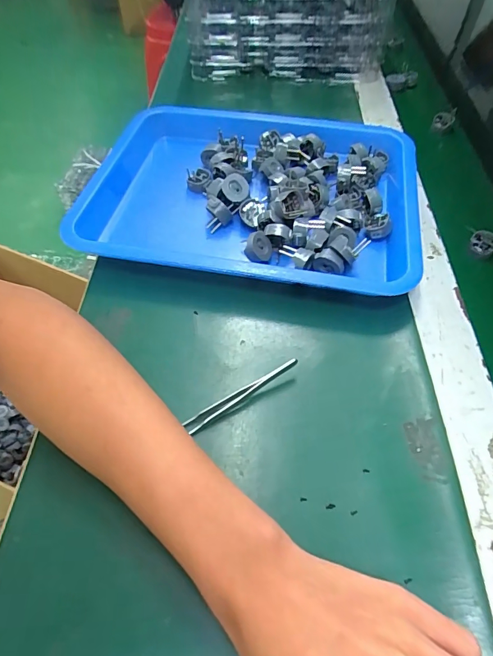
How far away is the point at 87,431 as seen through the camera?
0.831ft

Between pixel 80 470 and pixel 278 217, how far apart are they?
27.4 centimetres

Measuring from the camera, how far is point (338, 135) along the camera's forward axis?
0.492 m

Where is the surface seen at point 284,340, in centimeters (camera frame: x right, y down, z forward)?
(3.2, 1.0, 34.8)

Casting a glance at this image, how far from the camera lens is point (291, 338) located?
34.9 cm

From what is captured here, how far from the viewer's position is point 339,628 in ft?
0.608

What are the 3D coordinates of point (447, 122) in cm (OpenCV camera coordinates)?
(26.7, -27.4, 54.9)

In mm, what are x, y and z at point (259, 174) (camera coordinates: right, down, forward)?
(14, -175, 471)

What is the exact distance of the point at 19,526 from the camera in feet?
0.857

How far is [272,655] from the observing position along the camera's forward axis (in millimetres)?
187

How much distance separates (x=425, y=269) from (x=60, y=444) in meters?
0.342

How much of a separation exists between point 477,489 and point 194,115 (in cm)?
49.3

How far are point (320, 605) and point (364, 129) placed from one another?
0.479 meters

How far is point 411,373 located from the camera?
0.323m

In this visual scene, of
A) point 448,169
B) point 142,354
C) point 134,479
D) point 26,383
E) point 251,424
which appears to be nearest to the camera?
point 134,479

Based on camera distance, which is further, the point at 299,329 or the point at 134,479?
the point at 299,329

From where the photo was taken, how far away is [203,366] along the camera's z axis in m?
0.330

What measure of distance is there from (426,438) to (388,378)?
51 millimetres

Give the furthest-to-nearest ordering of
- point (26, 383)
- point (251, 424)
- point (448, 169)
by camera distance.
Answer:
1. point (448, 169)
2. point (251, 424)
3. point (26, 383)

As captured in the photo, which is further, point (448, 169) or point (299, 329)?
point (448, 169)

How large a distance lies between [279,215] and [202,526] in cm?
28.1

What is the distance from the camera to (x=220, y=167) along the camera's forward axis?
45.3 centimetres
